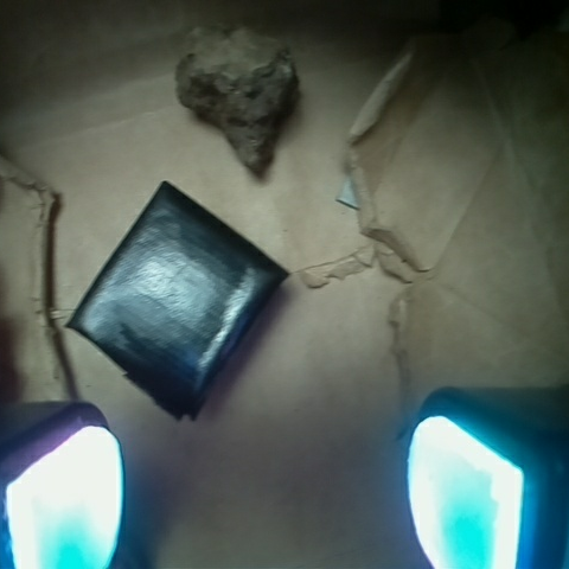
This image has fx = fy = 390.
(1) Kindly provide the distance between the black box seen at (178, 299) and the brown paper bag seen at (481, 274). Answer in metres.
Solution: 0.094 metres.
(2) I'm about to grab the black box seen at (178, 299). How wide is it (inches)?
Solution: 1.6 inches.
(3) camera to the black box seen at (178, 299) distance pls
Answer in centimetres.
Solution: 10.0 centimetres.
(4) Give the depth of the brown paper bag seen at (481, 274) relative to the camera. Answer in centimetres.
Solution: 12.1 centimetres.
